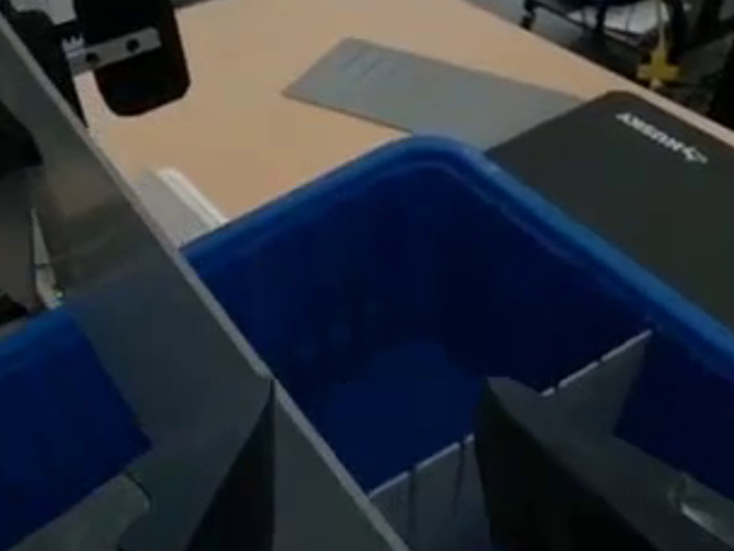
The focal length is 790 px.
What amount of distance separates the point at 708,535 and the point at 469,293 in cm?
53.9

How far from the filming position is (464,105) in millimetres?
1057

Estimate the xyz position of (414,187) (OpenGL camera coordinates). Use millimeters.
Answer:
(33, 65, -584)

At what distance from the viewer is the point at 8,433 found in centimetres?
47.6

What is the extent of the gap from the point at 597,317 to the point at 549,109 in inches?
23.79

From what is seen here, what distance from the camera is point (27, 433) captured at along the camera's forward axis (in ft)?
1.594

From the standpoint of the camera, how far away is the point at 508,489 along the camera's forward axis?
96 millimetres

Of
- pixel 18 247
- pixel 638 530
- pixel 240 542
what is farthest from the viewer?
pixel 18 247

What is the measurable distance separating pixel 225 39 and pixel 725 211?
2.420 ft

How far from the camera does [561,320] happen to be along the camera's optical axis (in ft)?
1.744

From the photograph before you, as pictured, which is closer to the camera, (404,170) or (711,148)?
(404,170)

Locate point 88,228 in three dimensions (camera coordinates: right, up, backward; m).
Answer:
(-0.091, 0.015, -0.249)

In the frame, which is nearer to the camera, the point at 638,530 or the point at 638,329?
the point at 638,530

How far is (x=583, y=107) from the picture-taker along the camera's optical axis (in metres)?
0.996

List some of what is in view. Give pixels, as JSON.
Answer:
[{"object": "grey divider sheet", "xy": [129, 298]}]

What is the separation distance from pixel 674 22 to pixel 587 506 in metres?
3.053

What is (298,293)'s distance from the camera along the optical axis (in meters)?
0.576

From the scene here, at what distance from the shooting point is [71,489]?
1.732 ft
